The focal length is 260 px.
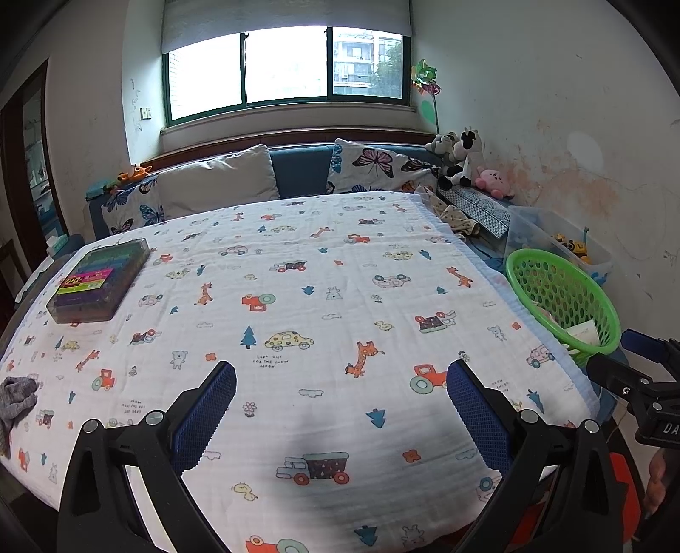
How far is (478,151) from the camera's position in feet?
3.731

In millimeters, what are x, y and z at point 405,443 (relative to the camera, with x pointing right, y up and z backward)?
(54, -125, -183)

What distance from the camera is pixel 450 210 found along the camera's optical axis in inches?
44.50

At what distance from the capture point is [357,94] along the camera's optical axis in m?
1.713

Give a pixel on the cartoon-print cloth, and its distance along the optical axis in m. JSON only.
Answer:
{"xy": [298, 298], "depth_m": 0.330}

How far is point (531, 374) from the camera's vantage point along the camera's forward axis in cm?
22.1

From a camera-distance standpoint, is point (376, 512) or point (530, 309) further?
point (530, 309)

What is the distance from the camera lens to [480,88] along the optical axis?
3.261 feet

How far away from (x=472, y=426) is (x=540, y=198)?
50.81 inches

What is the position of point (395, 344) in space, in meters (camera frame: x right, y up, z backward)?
(0.060, -0.058, -0.269)

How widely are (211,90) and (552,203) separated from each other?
2391mm

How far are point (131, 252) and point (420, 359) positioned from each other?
1.683 ft

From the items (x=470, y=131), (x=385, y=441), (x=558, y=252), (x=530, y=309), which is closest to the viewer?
(x=385, y=441)

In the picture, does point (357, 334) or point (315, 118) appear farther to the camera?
point (315, 118)

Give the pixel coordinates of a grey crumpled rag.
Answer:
[15,396]

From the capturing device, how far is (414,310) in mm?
309

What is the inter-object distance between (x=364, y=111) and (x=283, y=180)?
1.056 metres

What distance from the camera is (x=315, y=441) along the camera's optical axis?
18.7 centimetres

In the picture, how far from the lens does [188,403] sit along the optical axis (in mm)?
73
